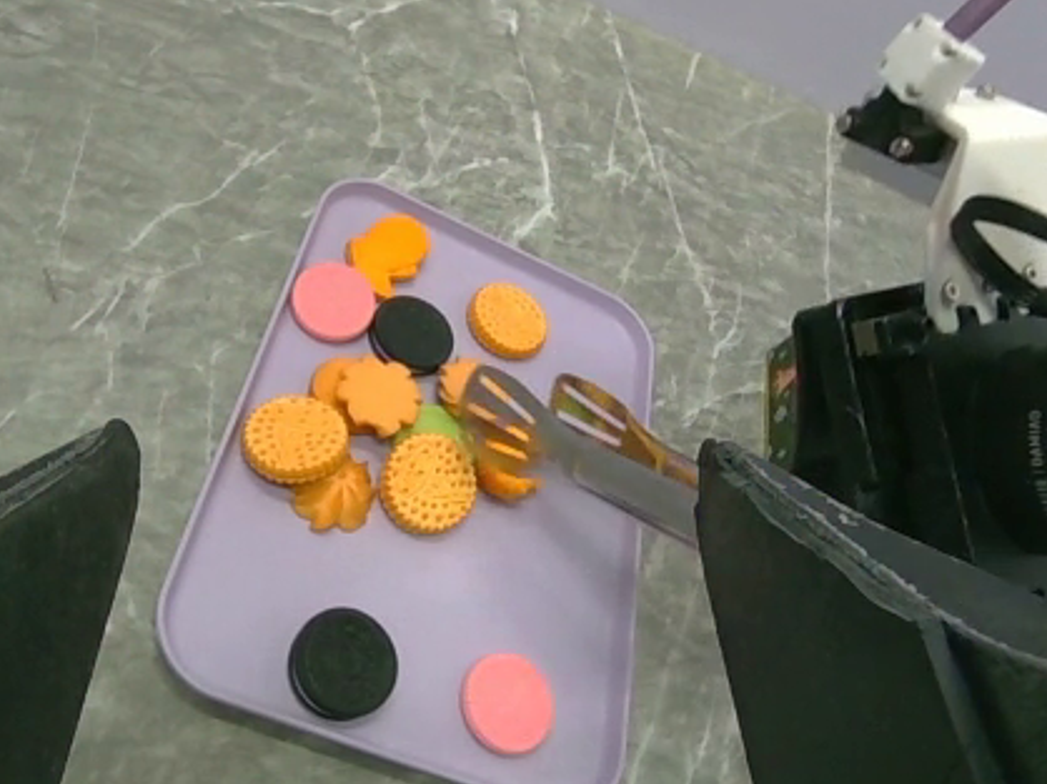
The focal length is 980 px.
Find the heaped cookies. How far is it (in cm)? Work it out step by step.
Location: (381, 394)
Edges: (356, 360), (402, 429)
Size in pixels = √((402 − 356)² + (429 − 360)²) = 83 px
Real size ≈ 4.1 cm
Depth = focal length × real size ÷ size in pixels = 980 × 4.1 ÷ 83 = 48.4 cm
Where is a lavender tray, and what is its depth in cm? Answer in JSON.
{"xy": [229, 584], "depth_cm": 42.0}
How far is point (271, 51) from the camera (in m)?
0.616
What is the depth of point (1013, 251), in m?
0.259
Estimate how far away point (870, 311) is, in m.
0.267
